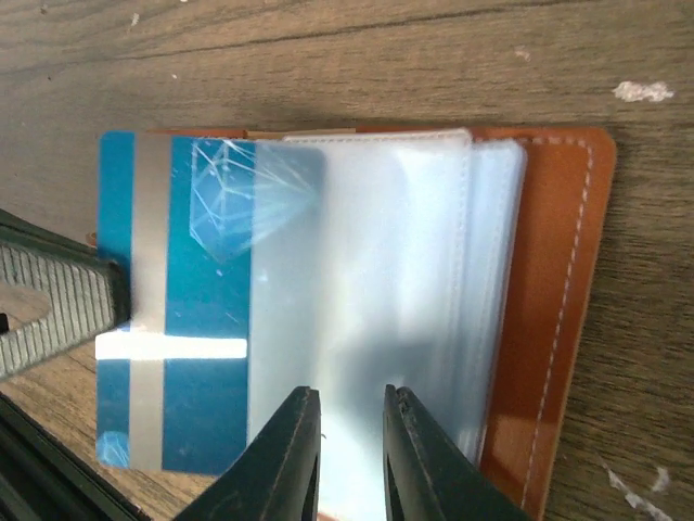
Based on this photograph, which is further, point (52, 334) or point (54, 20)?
point (54, 20)

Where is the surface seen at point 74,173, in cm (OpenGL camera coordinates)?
(-13.1, 4.2, -20.3)

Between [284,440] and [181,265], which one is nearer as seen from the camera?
[284,440]

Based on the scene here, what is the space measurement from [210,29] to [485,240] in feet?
0.424

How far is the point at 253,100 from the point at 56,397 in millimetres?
175

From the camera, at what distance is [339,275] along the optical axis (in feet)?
0.330

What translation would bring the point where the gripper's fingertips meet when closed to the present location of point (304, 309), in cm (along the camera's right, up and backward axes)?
(-1.2, 2.2, -0.8)

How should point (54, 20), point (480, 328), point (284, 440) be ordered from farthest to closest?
1. point (54, 20)
2. point (480, 328)
3. point (284, 440)

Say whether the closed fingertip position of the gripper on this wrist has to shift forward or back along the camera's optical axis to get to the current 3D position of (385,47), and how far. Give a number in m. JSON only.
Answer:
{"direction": "forward", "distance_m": 0.018}

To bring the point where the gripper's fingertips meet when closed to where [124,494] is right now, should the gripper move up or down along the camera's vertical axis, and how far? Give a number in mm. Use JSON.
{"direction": "down", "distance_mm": 61}

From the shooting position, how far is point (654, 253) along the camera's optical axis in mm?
80

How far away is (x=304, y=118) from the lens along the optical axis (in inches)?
5.01

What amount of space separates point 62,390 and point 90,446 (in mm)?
34

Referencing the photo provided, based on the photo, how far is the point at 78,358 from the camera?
0.194 meters

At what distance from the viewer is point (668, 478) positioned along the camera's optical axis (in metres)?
0.078

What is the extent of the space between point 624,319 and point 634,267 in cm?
1.0

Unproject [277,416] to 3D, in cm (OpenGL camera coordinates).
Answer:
(-1.2, -2.8, -7.6)

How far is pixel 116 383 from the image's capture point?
0.106 m

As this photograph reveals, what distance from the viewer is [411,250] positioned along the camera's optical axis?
0.303 ft

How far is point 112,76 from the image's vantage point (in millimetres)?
187

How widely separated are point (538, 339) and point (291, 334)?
56 mm

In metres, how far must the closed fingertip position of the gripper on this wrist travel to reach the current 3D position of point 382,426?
0.009

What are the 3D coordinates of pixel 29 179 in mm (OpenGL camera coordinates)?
(-173, 44, -229)

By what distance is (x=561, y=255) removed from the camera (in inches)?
3.27

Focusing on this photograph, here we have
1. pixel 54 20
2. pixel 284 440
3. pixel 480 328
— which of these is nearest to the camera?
pixel 284 440

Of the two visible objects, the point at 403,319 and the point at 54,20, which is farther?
the point at 54,20

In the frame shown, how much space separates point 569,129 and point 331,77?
0.221 feet
